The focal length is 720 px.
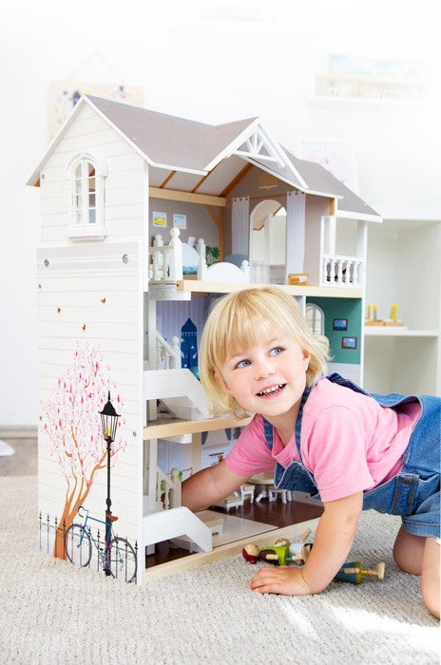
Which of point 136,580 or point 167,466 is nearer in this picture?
point 136,580

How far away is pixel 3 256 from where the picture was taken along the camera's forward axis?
2.77 metres

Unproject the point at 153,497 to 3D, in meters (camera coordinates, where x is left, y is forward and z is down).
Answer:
(0.12, 1.32, 0.30)

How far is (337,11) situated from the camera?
9.09 ft

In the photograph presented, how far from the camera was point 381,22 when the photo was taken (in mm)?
2752

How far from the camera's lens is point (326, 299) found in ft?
5.78

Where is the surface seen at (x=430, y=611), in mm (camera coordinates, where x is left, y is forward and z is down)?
(-315, 1081, 419)

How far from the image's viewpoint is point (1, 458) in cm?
233

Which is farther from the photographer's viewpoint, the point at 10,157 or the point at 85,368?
the point at 10,157

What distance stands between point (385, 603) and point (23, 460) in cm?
147

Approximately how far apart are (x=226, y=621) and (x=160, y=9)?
236 cm

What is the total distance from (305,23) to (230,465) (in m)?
2.04

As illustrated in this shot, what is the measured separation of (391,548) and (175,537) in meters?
0.45

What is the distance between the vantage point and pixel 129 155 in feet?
4.00

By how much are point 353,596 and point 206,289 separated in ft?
1.86

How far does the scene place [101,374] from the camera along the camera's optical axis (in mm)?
1270

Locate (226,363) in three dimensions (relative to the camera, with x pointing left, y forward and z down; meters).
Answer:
(-0.01, 1.17, 0.05)

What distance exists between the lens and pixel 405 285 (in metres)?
2.85

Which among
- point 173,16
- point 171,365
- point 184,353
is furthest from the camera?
point 173,16

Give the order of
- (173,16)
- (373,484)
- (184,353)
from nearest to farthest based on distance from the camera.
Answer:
(373,484) → (184,353) → (173,16)

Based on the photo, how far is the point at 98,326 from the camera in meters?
1.27

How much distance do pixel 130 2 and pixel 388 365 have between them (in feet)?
5.65

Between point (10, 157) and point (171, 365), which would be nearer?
point (171, 365)
